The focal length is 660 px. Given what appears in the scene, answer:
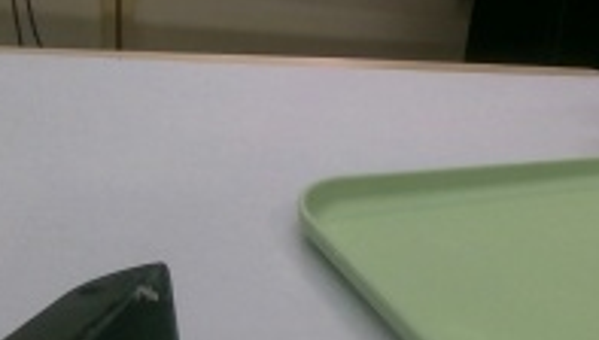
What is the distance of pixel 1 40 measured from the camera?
4.752 ft

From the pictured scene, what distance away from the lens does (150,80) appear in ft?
1.384

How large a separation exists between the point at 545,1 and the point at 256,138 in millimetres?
971

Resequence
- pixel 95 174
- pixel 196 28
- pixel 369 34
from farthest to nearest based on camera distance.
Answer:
1. pixel 369 34
2. pixel 196 28
3. pixel 95 174

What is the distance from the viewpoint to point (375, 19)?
72.51 inches

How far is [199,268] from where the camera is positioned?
242 millimetres

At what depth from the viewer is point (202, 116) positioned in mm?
378

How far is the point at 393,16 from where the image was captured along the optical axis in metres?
1.860

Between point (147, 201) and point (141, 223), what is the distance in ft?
0.062

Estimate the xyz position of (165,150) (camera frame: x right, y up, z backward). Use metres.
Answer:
(-0.061, 0.008, -0.332)

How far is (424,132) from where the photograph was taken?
1.358 ft

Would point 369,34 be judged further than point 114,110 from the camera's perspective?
Yes

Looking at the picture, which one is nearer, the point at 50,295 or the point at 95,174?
the point at 50,295

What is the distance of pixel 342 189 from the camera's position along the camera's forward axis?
11.72 inches

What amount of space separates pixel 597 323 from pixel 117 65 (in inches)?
12.83

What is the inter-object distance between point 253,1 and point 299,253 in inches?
58.21

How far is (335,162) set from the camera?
0.349m

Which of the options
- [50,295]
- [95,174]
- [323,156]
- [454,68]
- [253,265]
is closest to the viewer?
[50,295]

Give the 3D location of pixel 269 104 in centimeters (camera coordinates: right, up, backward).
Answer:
(-1.6, 3.9, -41.7)

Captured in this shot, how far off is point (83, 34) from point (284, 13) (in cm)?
47.0

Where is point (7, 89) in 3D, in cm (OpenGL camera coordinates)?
(-14.5, 3.9, -37.5)

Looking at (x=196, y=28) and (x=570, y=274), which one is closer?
(x=570, y=274)

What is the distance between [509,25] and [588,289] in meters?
1.085
